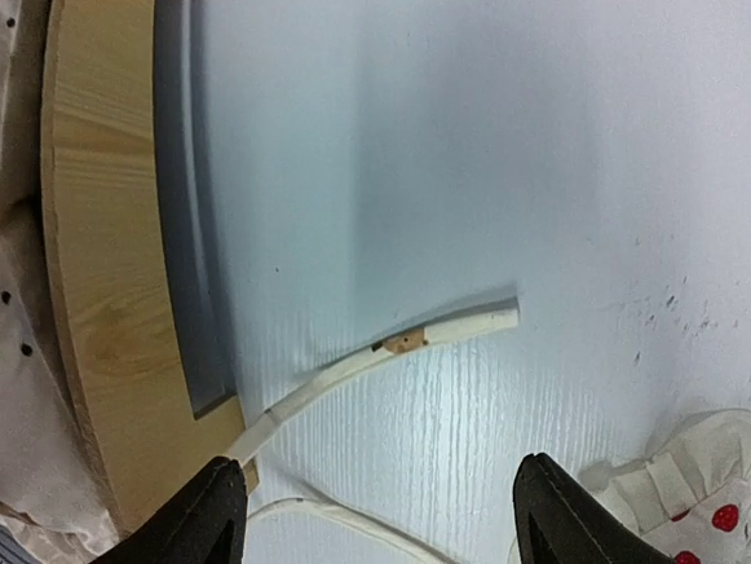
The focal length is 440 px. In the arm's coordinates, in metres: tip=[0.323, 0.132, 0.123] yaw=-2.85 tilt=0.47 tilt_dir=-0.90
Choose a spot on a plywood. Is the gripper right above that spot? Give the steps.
Plywood: pixel (148, 444)
Going straight down, the gripper lands at: (429, 350)
Offset right in the image ≈ -0.112 m
Offset up in the image ≈ -0.030 m
Image right, in the arm's axes = (cos(yaw), sin(yaw)) = (cos(-2.85), sin(-2.85)) = (-0.958, -0.287)
Image up, in the arm's axes = (-sin(yaw), cos(yaw)) = (0.287, -0.958)
Move = offset right × image right + offset up × image up = -0.112 × (-0.958, -0.287) + (-0.030) × (0.287, -0.958) = (0.099, 0.061) m
Target = tip + move = (0.323, 0.132) + (0.099, 0.061) = (0.422, 0.193) m
Length of the move = √(0.099² + 0.061²) = 0.116 m
Lined up (within 0.02 m)? 0.116 ≥ 0.02, so no
